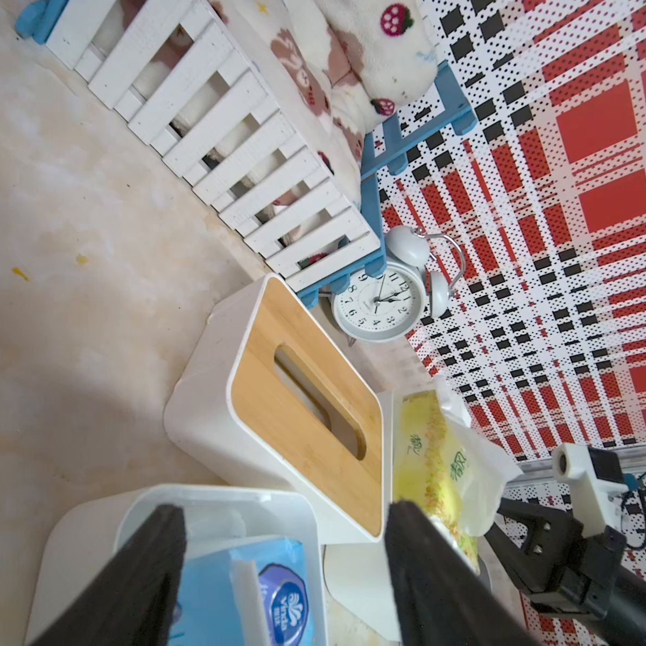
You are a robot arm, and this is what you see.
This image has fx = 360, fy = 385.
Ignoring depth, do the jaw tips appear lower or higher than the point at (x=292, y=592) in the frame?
Higher
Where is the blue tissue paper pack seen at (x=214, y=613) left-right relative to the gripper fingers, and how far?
26mm to the left
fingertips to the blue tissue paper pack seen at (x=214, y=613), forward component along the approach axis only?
Roughly 14mm
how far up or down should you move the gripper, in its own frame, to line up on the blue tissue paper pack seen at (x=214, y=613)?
67mm down
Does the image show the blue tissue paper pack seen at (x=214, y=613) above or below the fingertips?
Below
